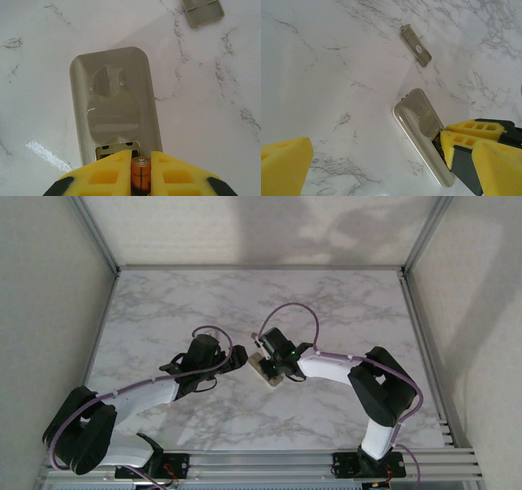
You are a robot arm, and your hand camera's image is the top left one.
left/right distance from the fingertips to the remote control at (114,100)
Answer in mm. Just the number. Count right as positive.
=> -15
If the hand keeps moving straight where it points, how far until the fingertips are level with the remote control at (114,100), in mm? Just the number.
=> 15
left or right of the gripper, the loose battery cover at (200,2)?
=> right
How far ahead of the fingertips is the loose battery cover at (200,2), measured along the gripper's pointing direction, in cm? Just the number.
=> 6.4
